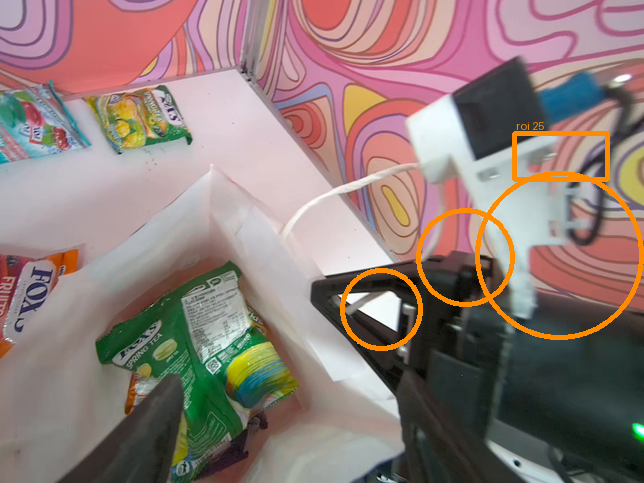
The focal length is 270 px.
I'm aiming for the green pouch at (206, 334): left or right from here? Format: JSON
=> {"estimate": "left"}
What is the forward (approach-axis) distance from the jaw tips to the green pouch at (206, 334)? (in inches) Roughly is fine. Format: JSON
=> {"estimate_in": 5}
